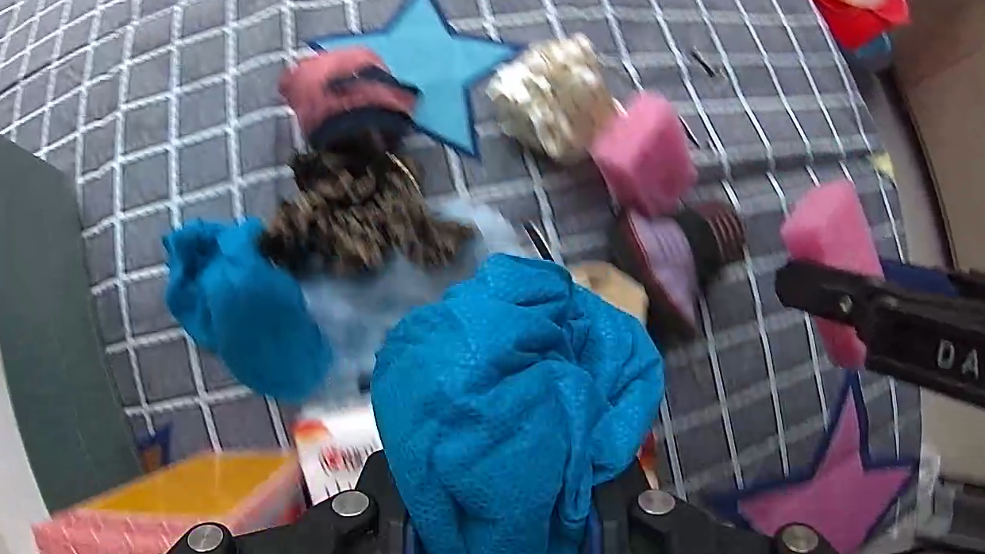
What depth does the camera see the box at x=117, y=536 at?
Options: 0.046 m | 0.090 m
0.090 m
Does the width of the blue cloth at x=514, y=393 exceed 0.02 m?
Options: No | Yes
Yes
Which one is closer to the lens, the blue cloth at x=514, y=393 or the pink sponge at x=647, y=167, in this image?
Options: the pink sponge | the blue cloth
the blue cloth
